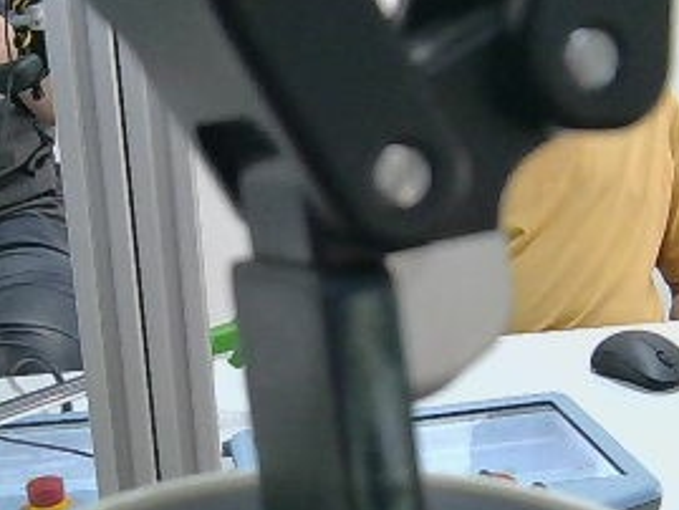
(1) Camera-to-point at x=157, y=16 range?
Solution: around 3.9 inches
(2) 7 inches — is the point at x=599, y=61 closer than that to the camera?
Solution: yes
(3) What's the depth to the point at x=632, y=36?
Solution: around 4.3 inches
